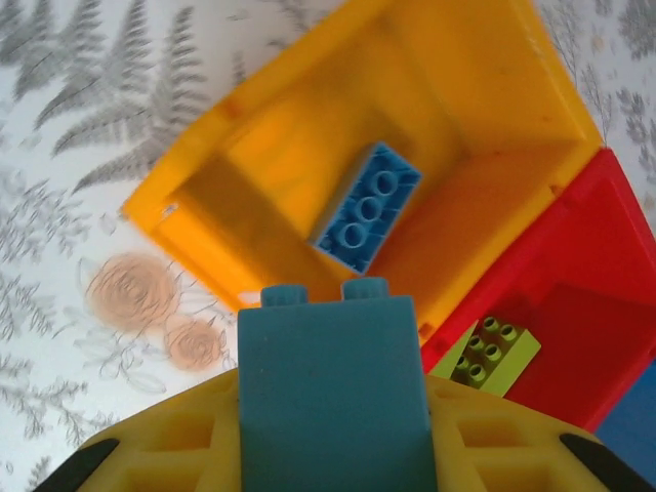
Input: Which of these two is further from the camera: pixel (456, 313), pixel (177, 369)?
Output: Pixel (177, 369).
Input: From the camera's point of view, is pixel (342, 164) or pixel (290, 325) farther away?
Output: Pixel (342, 164).
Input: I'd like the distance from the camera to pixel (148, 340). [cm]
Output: 20.4 centimeters.
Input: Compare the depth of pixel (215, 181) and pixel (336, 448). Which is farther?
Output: Pixel (215, 181).
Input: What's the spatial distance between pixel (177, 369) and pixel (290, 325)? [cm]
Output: 16.9 centimeters.
